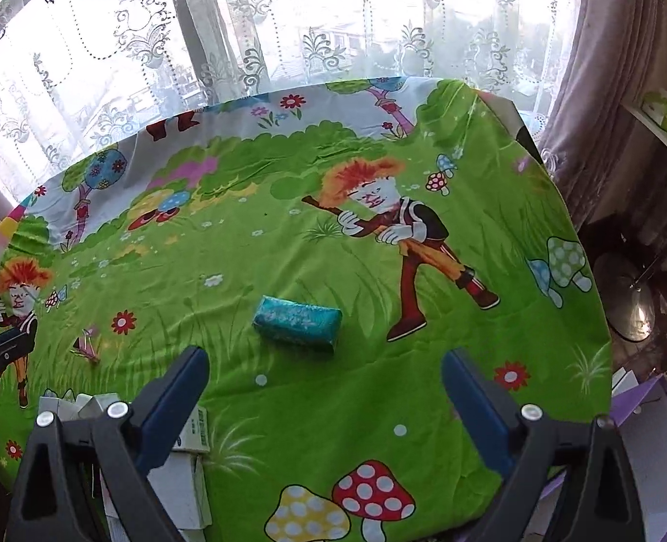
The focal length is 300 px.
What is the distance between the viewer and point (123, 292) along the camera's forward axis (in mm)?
307

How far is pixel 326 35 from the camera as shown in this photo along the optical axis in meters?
0.43

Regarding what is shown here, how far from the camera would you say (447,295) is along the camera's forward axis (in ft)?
0.88

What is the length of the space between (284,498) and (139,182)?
530 millimetres

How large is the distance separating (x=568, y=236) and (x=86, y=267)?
62.3 centimetres

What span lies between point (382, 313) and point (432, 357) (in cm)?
6.1

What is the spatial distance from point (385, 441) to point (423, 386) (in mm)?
54

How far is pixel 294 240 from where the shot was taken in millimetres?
325

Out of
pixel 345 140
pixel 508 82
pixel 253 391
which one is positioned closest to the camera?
pixel 253 391

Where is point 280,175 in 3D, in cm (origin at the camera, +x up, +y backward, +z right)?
(13.2, -39.8, -7.3)

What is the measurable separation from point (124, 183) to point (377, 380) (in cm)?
53.4

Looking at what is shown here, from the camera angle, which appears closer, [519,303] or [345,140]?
[519,303]

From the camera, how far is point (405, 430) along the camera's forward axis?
0.668 ft

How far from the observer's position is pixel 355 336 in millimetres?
254

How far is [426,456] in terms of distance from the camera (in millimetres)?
189

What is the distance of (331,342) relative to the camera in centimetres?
23.3

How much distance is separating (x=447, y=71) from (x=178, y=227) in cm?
62.8

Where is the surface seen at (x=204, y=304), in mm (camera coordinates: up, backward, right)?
(-35, -285, -132)

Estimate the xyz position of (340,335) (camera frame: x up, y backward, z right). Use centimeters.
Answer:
(-5.6, -25.7, 0.6)

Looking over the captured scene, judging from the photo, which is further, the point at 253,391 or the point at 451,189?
the point at 451,189

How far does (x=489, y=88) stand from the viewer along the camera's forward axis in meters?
0.57

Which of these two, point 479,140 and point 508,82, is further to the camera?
point 508,82

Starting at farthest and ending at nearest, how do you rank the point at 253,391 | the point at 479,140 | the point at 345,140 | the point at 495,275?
1. the point at 345,140
2. the point at 479,140
3. the point at 495,275
4. the point at 253,391
